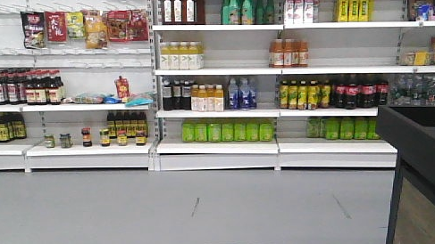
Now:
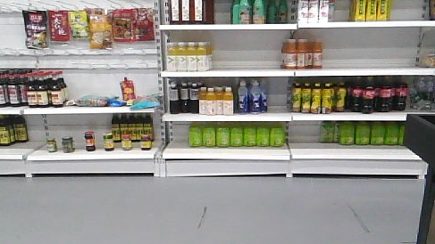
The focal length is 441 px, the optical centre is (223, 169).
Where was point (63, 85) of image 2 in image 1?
[60, 84]
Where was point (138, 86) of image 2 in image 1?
[132, 84]
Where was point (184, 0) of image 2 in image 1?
[176, 2]
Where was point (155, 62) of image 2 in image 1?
[149, 61]
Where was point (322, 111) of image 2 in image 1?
[308, 107]
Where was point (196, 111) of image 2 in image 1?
[189, 108]
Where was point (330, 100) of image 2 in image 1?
[315, 96]
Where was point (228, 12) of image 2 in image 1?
[218, 14]
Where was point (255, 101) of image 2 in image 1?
[245, 98]
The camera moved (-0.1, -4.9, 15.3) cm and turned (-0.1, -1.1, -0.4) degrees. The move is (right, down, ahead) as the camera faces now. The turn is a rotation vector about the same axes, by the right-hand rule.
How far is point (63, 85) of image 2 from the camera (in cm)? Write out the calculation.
Match in image 1: (60, 84)
Lens distortion: small
Without the rotation = (60, 84) rotated by (0.1, 1.1, 0.4) degrees = (70, 83)
Disparity in x = 70 - 63 = 7 px, too small to triangulate
Estimated depth ~ 315.9 cm
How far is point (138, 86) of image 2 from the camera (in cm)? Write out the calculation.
Match in image 1: (132, 84)
Lens distortion: small
Without the rotation = (132, 84) rotated by (0.1, 1.1, 0.4) degrees = (141, 83)
Disparity in x = 141 - 138 = 3 px, too small to triangulate
Estimated depth ~ 332.4 cm
